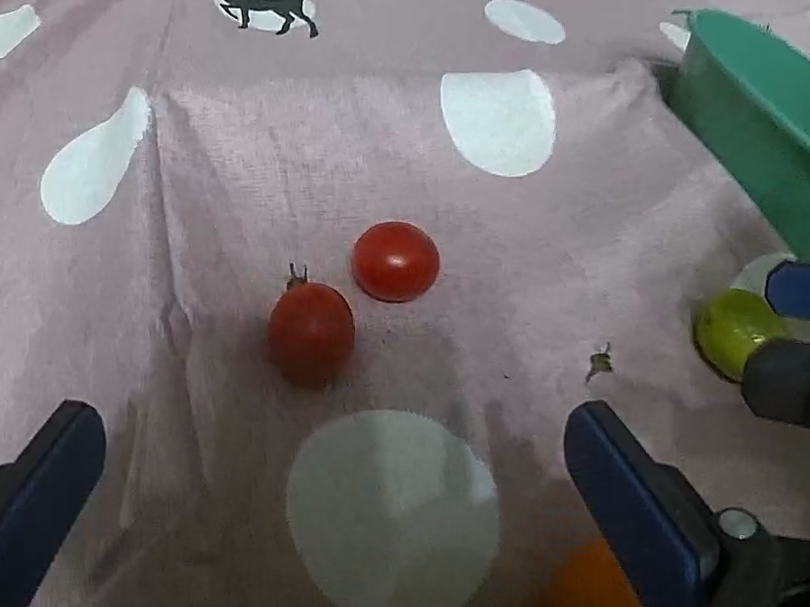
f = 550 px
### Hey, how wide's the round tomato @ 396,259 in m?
Probably around 0.031 metres.

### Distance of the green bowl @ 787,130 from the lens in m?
The camera is 0.195 metres from the green bowl @ 787,130.

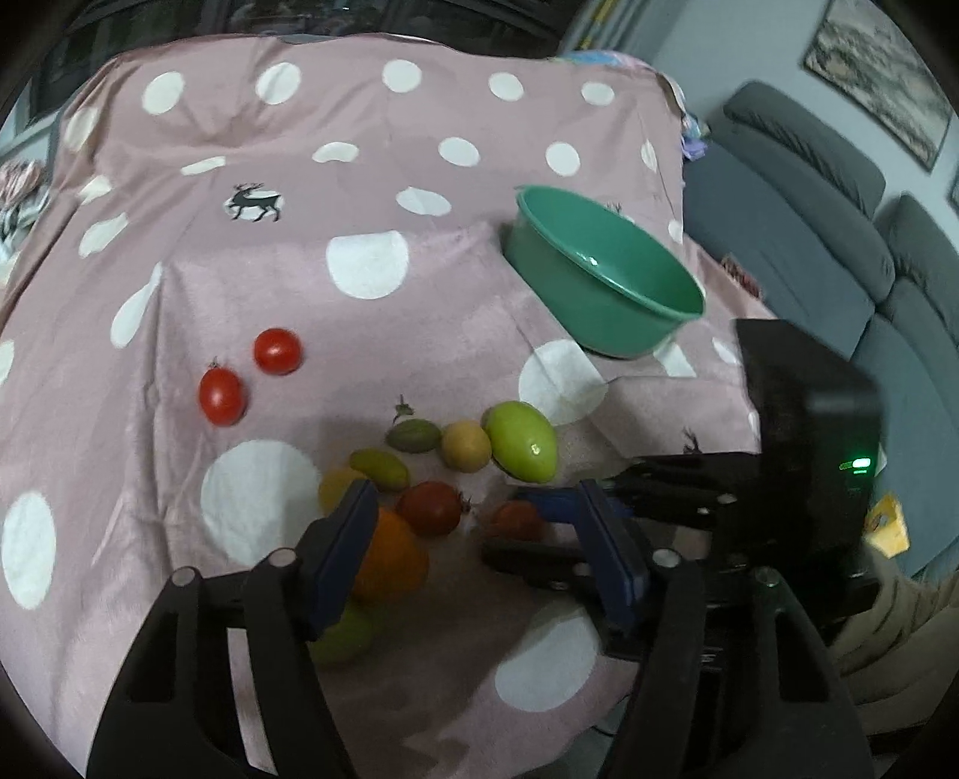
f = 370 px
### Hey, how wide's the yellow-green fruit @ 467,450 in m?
Probably around 0.027 metres.

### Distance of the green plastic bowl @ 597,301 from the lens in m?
The camera is 0.255 metres from the green plastic bowl @ 597,301.

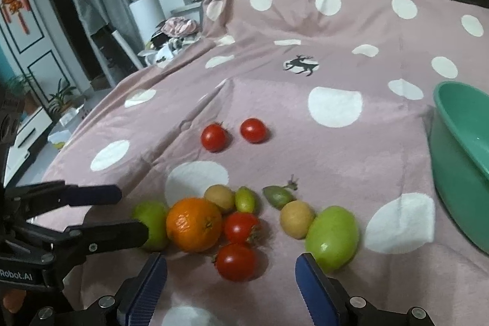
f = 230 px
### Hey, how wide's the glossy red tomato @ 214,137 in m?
Probably around 0.031 metres.

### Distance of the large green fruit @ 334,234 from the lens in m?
The camera is 0.136 metres from the large green fruit @ 334,234.

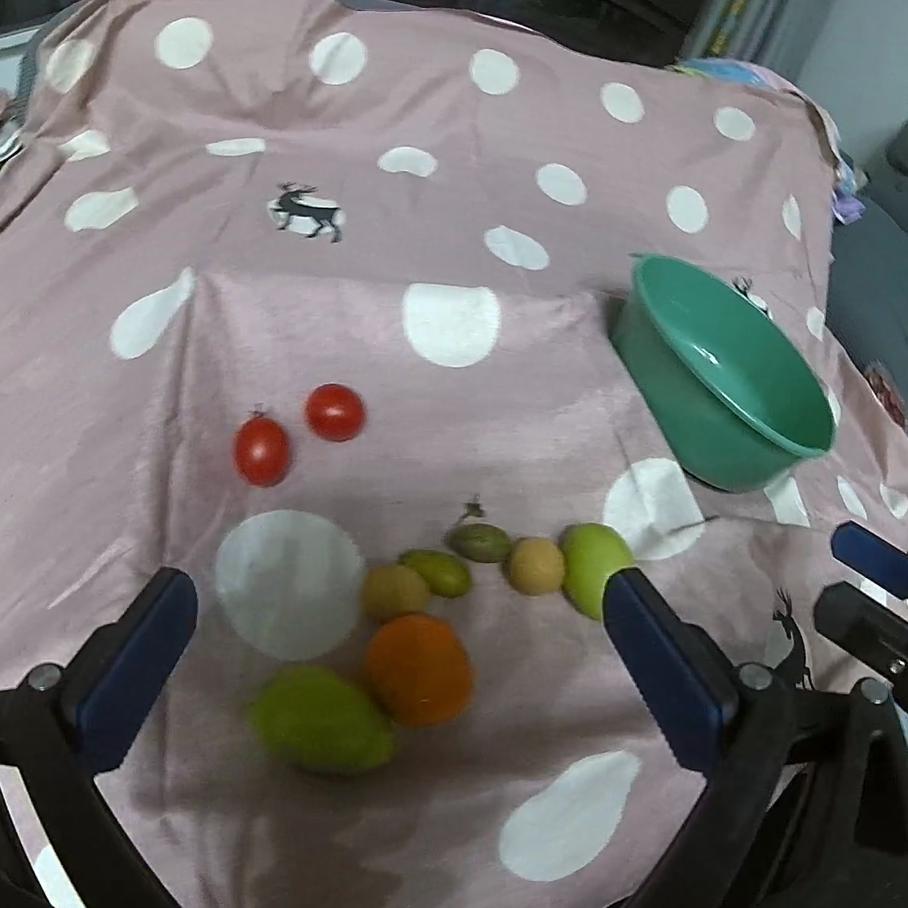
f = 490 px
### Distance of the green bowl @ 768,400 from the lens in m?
The camera is 0.353 metres from the green bowl @ 768,400.

